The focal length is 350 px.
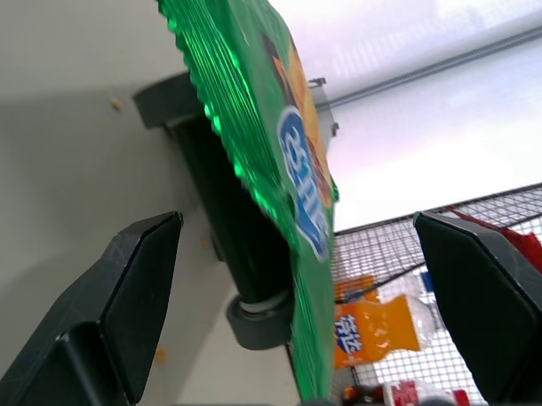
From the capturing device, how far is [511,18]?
748 mm

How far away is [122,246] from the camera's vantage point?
77mm

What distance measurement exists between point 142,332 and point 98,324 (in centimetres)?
1.6

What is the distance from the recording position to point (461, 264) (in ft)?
0.270

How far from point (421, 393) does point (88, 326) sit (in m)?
0.499

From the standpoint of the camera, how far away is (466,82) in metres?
0.796

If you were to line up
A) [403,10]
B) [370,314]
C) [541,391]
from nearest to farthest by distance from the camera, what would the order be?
[541,391] → [370,314] → [403,10]

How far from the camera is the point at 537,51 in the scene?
749mm

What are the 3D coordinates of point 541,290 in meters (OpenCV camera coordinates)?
(0.050, 0.016, 0.064)

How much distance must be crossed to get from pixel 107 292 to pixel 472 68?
3.032 feet

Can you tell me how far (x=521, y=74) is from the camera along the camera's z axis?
77.2 centimetres

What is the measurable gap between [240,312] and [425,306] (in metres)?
0.271

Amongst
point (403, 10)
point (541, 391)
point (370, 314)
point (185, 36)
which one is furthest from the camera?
point (403, 10)

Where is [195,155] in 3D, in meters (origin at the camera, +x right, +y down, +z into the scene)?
(-0.031, -0.019, 0.142)

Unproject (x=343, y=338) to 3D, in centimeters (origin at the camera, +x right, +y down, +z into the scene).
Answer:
(7.3, 13.7, 35.2)

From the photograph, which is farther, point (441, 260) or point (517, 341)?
point (441, 260)

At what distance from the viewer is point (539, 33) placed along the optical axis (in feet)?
2.440

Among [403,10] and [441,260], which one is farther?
[403,10]

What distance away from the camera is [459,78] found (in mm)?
796

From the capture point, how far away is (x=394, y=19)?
2.507 feet

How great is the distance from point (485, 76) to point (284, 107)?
2.843 ft

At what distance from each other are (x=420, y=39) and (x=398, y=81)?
0.321 feet

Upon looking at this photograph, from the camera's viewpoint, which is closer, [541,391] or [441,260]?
[541,391]
